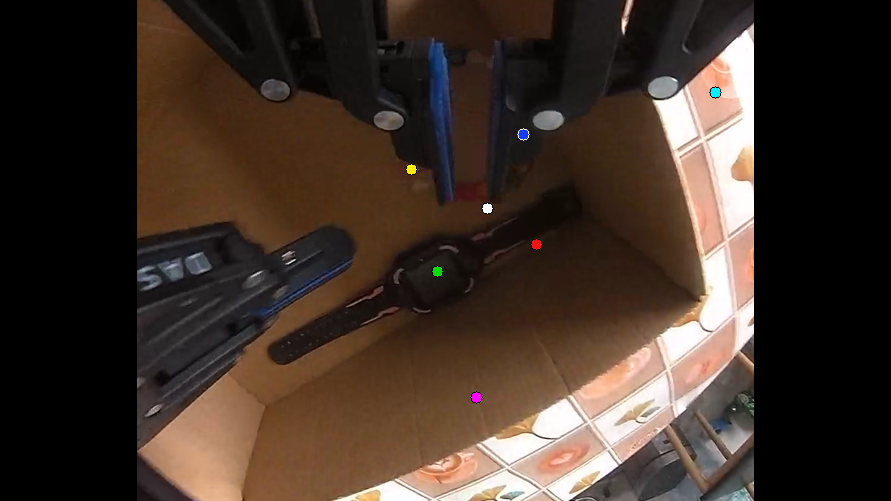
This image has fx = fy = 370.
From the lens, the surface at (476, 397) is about 16 cm away.
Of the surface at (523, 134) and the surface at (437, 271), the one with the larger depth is the surface at (437, 271).
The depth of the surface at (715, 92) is 19 cm.
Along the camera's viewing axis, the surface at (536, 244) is 22 cm out.
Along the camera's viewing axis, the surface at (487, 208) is 21 cm out.
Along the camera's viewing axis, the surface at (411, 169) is 20 cm out.
